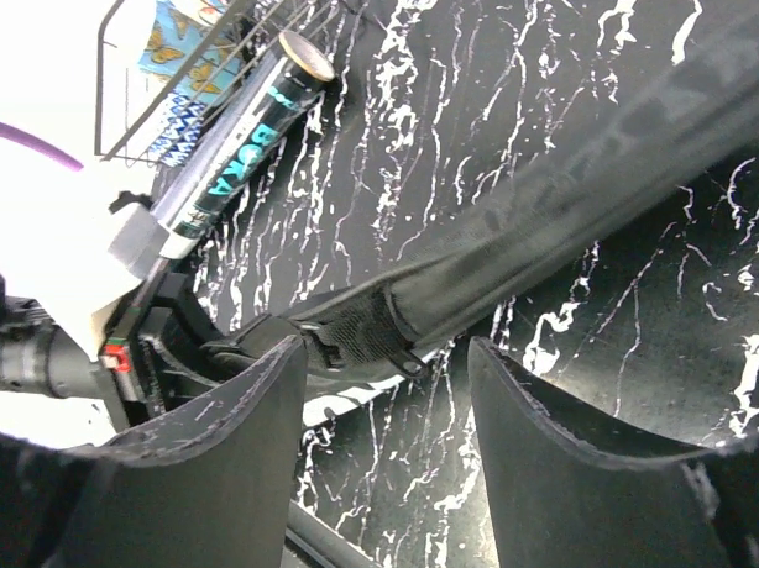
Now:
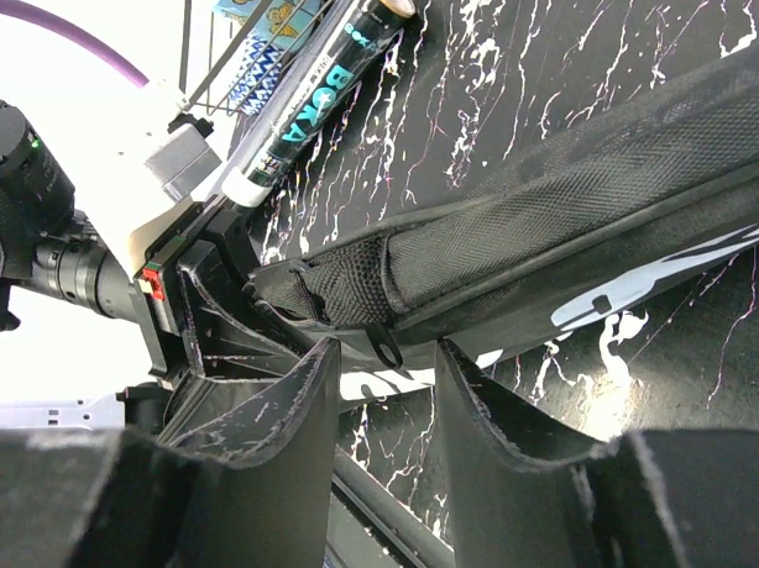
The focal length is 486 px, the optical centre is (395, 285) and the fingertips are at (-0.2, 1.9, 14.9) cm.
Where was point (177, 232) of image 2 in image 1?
[130, 303]
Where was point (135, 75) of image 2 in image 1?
[66, 160]
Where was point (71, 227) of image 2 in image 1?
[8, 317]
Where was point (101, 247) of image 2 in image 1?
[46, 331]
